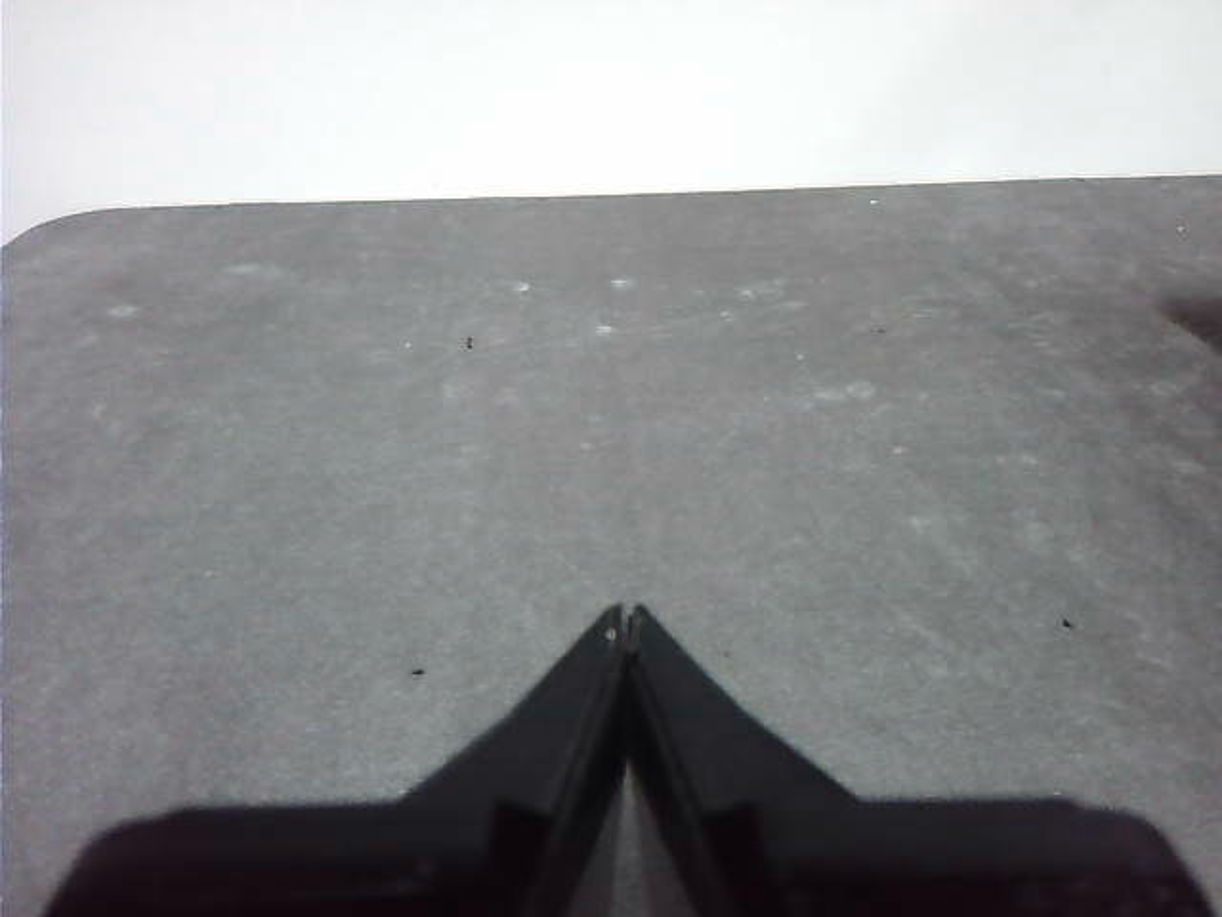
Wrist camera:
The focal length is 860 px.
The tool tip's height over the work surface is 11.5cm.
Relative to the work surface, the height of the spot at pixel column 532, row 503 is 0.0cm.
